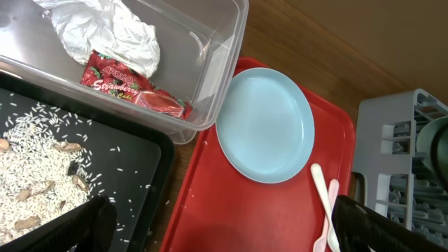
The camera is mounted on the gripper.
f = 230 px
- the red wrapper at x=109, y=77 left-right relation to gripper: Left.
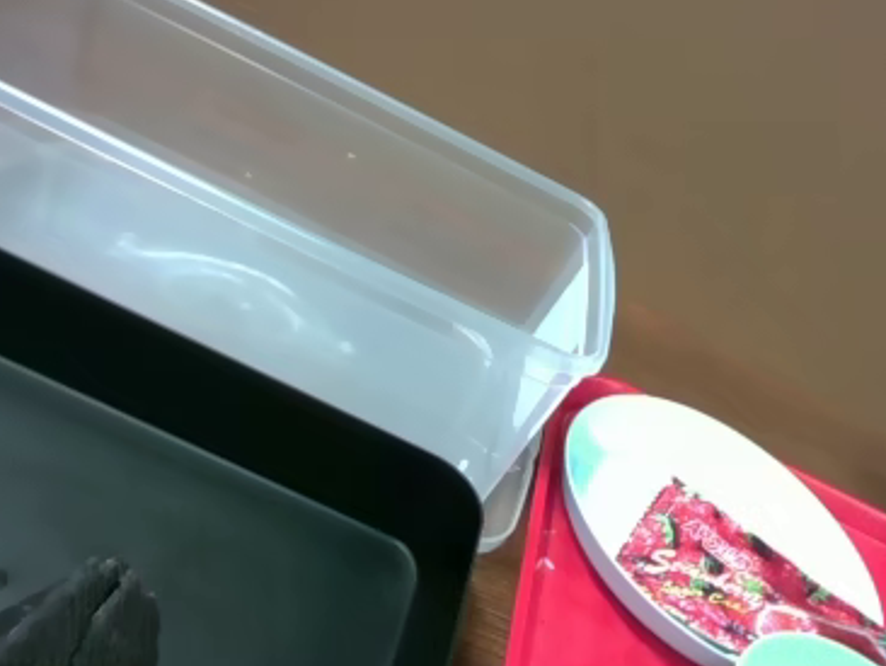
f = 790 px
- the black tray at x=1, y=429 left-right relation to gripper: Left.
